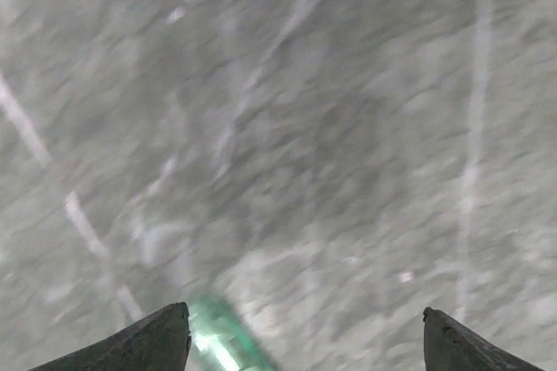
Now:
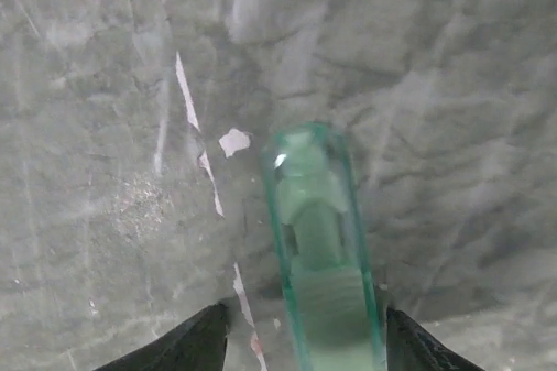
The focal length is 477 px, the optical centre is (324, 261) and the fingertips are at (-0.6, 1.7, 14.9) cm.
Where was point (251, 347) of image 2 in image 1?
out of view
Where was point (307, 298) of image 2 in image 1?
out of view
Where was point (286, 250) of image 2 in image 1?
out of view
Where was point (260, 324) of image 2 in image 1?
out of view
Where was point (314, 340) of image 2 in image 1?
out of view
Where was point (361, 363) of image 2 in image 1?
out of view
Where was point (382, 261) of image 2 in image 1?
[273, 359]
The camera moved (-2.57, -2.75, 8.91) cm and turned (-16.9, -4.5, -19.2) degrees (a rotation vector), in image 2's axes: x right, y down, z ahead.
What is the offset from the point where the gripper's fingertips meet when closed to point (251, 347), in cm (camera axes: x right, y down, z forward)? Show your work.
Match in image 1: out of view, so can't triangulate
Estimated depth ≈ 16.0 cm
Right of the camera = (x − centre x) × depth / focal length = (251 − 324) × 16.0 / 477 = -2.4 cm
Down from the camera = (y − centre y) × depth / focal length = (347 − 261) × 16.0 / 477 = 2.9 cm
Offset = (right, down, depth) − fingertips = (-2.4, 2.9, 16.0) − (-0.6, 1.7, 14.9) = (-1.8, 1.2, 1.1) cm
Would closing now pinch that exact spot? maybe
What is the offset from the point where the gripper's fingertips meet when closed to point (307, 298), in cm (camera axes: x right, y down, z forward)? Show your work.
Match in image 1: out of view, so can't triangulate
Estimated depth ≈ 12.9 cm
Right of the camera = (x − centre x) × depth / focal length = (307 − 324) × 12.9 / 477 = -0.5 cm
Down from the camera = (y − centre y) × depth / focal length = (298 − 261) × 12.9 / 477 = 1.0 cm
Offset = (right, down, depth) − fingertips = (-0.5, 1.0, 12.9) − (-0.6, 1.7, 14.9) = (0.1, -0.7, -2.0) cm
Would closing now pinch that exact spot? no
